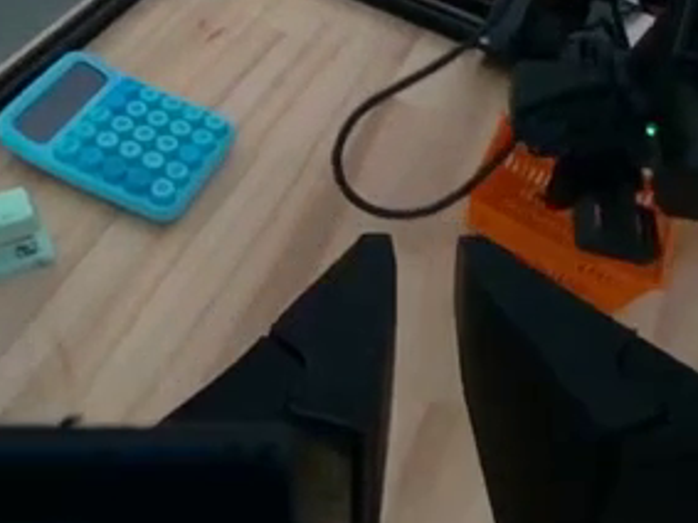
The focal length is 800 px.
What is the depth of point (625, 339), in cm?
7.5
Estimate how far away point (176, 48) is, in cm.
71.8
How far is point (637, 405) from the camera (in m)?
0.062
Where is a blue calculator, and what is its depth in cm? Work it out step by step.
Location: (124, 139)
Edges: (22, 91), (208, 178)
Size in the image = √((208 - 22)² + (178 - 91)²) = 205 px
Actual size ≈ 16.0 cm
Distance = focal length · actual size / size in the image = 800 · 16.0 / 205 = 62.4 cm
